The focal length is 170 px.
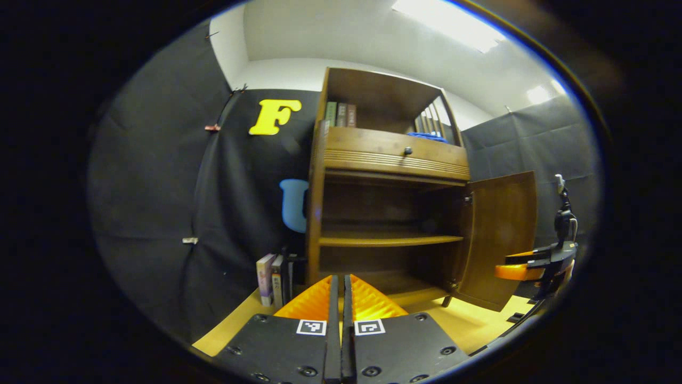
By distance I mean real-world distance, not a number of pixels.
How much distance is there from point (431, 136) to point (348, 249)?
28.16 inches

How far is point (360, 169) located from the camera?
487mm

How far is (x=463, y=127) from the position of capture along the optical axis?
143.5 cm

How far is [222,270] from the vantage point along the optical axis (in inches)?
27.84

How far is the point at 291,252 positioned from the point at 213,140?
0.89 meters

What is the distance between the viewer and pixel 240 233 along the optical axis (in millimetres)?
791

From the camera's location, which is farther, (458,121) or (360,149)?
(458,121)

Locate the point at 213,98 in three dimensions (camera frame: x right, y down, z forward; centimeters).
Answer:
(-79.0, -69.0, 68.0)

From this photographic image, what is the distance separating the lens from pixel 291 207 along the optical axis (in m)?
0.88

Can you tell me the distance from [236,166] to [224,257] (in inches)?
23.14

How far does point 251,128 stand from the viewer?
871 mm

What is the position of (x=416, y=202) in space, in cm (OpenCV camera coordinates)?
(41.3, 4.5, 84.8)

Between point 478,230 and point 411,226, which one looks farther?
point 411,226

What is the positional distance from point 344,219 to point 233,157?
73.5 cm

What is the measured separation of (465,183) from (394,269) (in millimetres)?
624

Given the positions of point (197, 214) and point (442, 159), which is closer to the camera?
point (442, 159)

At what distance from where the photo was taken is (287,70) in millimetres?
1089

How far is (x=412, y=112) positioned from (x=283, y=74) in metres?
1.13

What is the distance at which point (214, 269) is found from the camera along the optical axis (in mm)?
688

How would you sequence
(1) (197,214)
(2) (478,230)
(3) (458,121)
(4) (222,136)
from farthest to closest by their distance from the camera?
(3) (458,121) → (4) (222,136) → (1) (197,214) → (2) (478,230)

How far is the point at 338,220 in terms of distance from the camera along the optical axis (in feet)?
2.64

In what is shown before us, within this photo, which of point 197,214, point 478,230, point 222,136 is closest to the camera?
point 478,230

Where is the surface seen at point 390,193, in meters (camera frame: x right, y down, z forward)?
(0.263, -0.007, 0.844)
